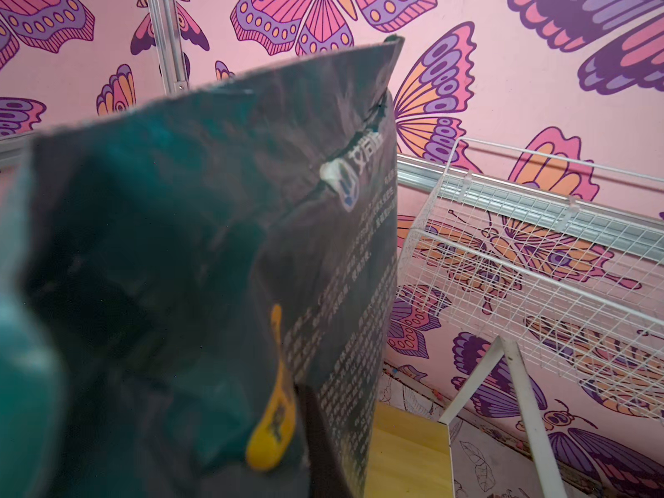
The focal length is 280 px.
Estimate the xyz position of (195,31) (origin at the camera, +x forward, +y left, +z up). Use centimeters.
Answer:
(46.8, 24.6, 36.3)

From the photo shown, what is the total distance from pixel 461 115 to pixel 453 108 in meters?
0.013

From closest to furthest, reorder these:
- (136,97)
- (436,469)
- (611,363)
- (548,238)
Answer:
1. (436,469)
2. (548,238)
3. (611,363)
4. (136,97)

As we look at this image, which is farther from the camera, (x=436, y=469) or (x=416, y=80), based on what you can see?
(x=416, y=80)

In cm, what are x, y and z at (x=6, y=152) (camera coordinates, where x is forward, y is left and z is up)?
(32.9, 44.7, 12.2)

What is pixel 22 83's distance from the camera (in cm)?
33.5

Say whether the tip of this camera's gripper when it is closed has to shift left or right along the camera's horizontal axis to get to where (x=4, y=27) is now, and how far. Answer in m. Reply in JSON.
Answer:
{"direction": "left", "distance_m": 0.407}

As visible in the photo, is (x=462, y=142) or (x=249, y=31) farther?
(x=249, y=31)

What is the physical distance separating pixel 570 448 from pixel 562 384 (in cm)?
13.3

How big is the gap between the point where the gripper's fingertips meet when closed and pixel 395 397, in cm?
53.7

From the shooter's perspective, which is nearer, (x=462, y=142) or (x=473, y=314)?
(x=462, y=142)

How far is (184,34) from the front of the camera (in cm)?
48.0

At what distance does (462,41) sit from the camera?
0.338 metres

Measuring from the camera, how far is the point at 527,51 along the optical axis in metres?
0.322

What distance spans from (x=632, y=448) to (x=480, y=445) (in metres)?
0.198

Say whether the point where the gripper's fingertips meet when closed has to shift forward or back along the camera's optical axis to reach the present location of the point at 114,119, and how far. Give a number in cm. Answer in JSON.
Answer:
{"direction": "back", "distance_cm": 5.4}

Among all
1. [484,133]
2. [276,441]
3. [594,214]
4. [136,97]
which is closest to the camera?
[276,441]

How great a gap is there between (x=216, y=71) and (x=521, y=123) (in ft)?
1.580

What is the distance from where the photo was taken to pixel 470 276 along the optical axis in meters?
0.468

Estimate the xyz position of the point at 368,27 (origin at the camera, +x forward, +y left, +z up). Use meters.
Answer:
(0.366, -0.045, 0.268)

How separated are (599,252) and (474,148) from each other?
0.616 feet

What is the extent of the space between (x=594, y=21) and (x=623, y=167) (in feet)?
0.461

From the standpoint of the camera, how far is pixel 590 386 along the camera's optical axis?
0.465m

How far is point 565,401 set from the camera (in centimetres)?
49.4

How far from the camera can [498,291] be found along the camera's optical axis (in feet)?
1.519

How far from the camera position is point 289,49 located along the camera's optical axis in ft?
1.373

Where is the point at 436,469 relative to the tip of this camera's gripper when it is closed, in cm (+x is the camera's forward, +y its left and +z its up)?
(20.4, -11.4, -15.7)
